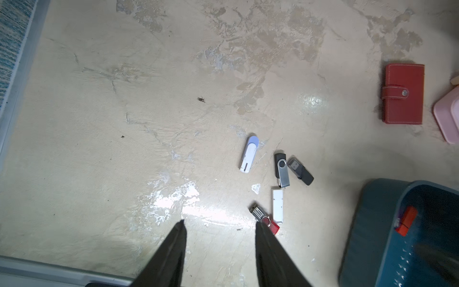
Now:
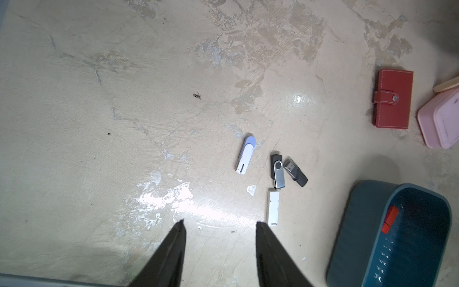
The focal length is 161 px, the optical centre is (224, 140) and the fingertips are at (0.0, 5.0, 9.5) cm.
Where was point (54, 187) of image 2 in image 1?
[76, 185]
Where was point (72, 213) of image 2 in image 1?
[92, 208]
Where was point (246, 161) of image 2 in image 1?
[250, 160]
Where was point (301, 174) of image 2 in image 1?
[306, 173]
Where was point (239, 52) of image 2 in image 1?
[239, 57]
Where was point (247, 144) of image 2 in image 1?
[250, 143]
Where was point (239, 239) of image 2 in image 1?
[245, 237]
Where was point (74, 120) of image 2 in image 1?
[93, 125]
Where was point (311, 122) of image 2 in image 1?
[314, 120]
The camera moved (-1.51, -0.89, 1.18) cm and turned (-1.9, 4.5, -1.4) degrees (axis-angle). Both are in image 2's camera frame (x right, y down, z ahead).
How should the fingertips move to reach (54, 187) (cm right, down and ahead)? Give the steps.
Same point in image 1: (76, 185)
Lens distortion: small
With the camera's turn undone = (76, 185) rotated by (1.9, -4.5, 1.4) degrees = (51, 179)
Parallax in y = 179 - 187 = -8 px, too small to triangulate
Estimated depth ≈ 21.0 cm
Right of the camera ≈ -22.4 cm
Down from the camera ≈ 5.8 cm
Offset = (right, down, depth) - fingertips = (-22.4, 5.8, 21.0) - (0.0, 5.0, 9.5) = (-22.4, 0.8, 11.5) cm
Would closing now pinch that exact spot? no
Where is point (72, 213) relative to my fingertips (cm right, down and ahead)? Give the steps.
Same point in image 1: (92, 208)
Lens distortion: small
With the camera's turn undone = (92, 208) rotated by (1.9, -4.5, 1.4) degrees = (70, 203)
Parallax in y = 203 - 213 = -10 px
Pixels from centre = 203 - 140 = 63 px
Depth = (focal length * move down - pixels from centre * move ahead) / parallax = (161 * (-0.89) - 63 * 1.18) / (-10) = (-143.29 - 74.34) / (-10) = -217.63 / (-10) = 21.8 cm
Right of the camera ≈ -20.7 cm
Down from the camera ≈ 9.3 cm
Offset = (right, down, depth) - fingertips = (-20.7, 9.3, 21.8) - (0.0, 5.0, 9.5) = (-20.7, 4.3, 12.3) cm
Would closing now pinch that exact spot? no
